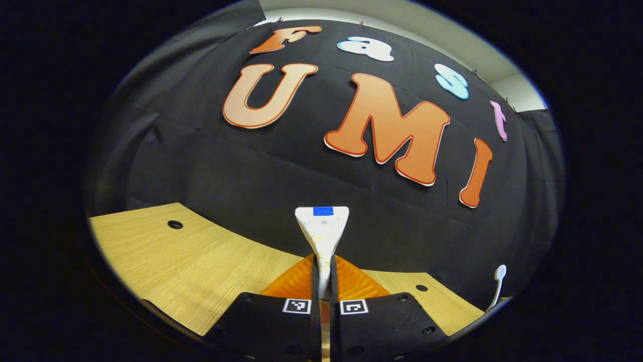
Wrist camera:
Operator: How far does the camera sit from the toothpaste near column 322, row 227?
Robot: 0.130m
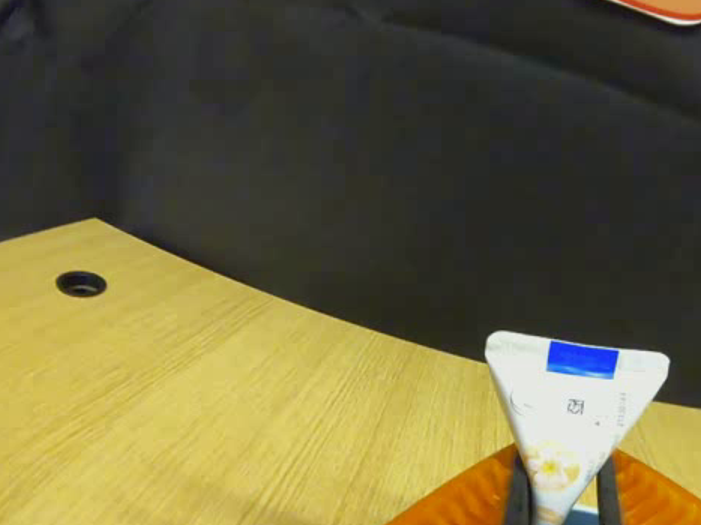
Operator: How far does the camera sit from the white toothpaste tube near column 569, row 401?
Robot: 0.120m
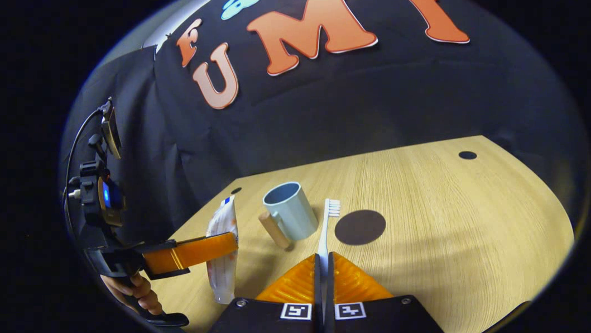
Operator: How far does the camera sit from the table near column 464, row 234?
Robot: 0.144m
